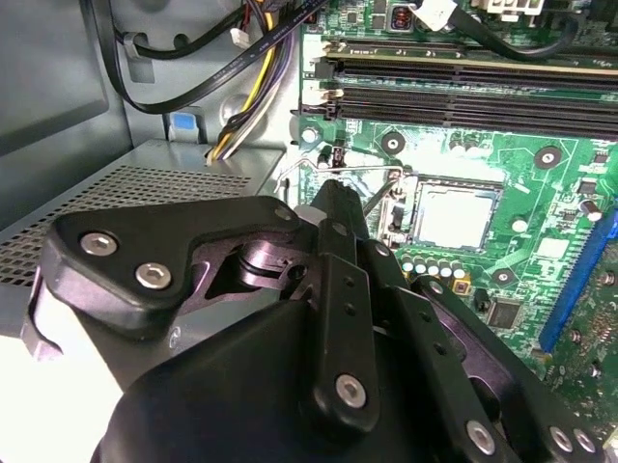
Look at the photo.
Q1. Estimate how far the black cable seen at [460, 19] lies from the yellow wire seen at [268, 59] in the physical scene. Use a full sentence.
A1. The actual distance between the yellow wire seen at [268, 59] and the black cable seen at [460, 19] is close to 8.4 cm.

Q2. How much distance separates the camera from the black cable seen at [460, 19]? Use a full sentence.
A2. The distance from the camera to the black cable seen at [460, 19] is 14.8 cm.

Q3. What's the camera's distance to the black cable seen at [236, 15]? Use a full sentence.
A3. The range from the camera to the black cable seen at [236, 15] is 18.4 cm.

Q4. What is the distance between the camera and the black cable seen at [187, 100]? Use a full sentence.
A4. The picture puts the black cable seen at [187, 100] at a depth of 17.9 cm.

